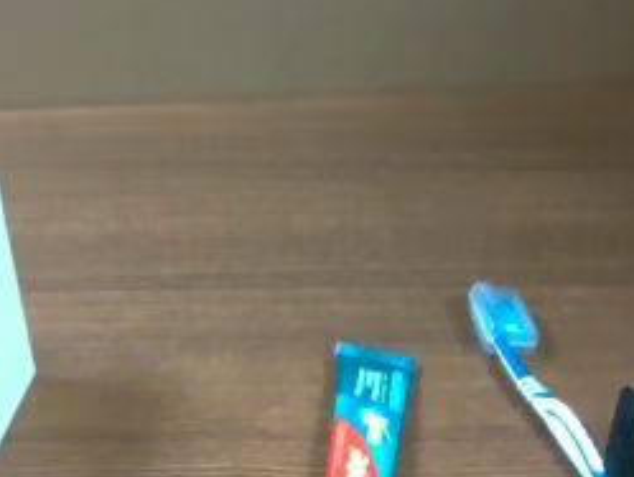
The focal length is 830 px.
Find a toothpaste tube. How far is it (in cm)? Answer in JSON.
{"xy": [375, 373], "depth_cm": 34.8}
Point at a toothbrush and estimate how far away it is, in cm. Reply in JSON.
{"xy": [505, 325], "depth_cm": 37.2}
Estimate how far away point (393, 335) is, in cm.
38.5
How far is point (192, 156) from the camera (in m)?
0.552
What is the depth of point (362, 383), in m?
0.340
